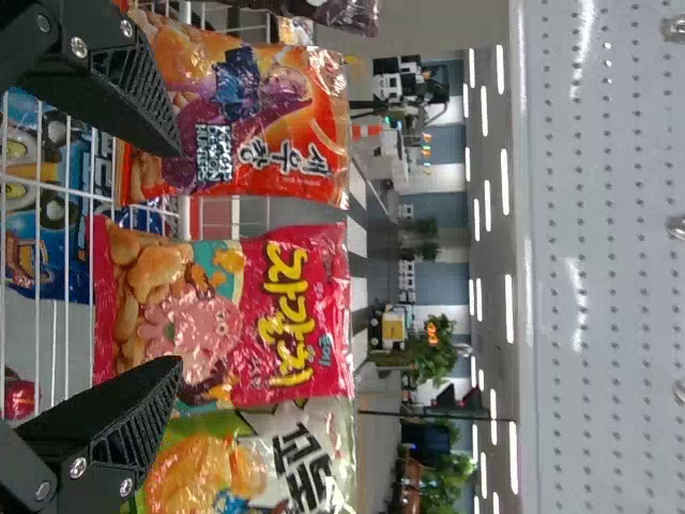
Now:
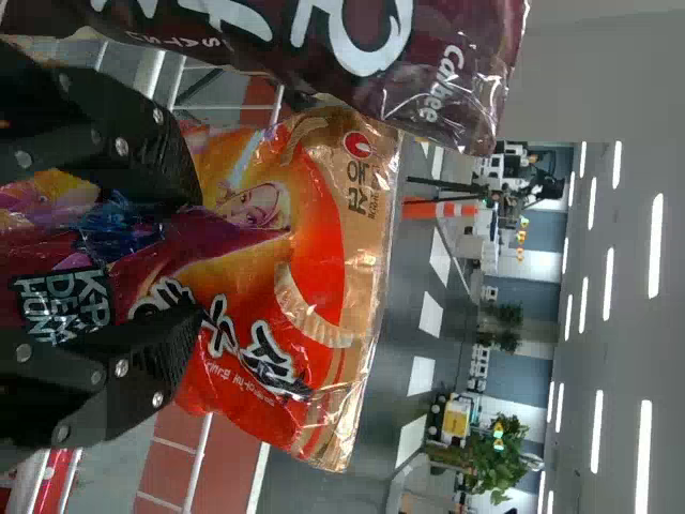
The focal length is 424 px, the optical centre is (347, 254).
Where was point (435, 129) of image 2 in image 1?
[352, 27]
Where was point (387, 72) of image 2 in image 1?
[327, 3]
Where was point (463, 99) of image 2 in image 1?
[362, 11]
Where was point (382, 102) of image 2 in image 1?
[327, 18]
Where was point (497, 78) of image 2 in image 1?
[375, 4]
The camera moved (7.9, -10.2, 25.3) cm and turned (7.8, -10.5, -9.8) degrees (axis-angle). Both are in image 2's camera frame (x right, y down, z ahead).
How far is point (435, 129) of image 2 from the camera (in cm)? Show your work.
Same point in image 1: (352, 27)
Lens distortion: small
Corrected for the turn = (352, 27) rotated by (-7.8, 10.5, 9.8) degrees = (461, 102)
Shift in y = 102 − 129 = -27 px
Pixels from centre = 102 − 254 = -152 px
Depth = (focal length × move down − pixels from centre × move ahead) ÷ shift = (424 × (-10.2) − (-152) × 25.3) ÷ (-27) = (-4324.8 − (-3845.6)) ÷ (-27) = -479.2 ÷ (-27) = 17.7 cm
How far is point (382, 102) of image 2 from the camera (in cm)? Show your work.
Same point in image 1: (327, 18)
Lens distortion: small
Corrected for the turn = (327, 18) rotated by (-7.8, 10.5, 9.8) degrees = (438, 92)
Shift in x = 438 − 382 = 56 px
Pixels from centre = 438 − 347 = 91 px
Depth = (focal length × move right − pixels from centre × move ahead) ÷ shift = (424 × 7.9 − 91 × 25.3) ÷ 56 = (3349.6 − 2302.3) ÷ 56 = 1047.3 ÷ 56 = 18.7 cm
